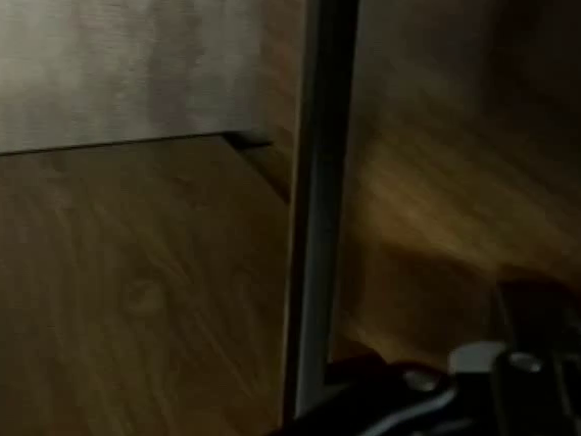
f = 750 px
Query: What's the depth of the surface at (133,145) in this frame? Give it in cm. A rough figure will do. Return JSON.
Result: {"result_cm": 88}
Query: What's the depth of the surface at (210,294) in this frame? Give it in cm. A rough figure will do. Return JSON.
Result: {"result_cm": 61}
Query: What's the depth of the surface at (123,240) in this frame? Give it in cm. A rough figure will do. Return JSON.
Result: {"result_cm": 68}
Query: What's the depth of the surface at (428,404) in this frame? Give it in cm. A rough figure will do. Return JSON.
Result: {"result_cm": 11}
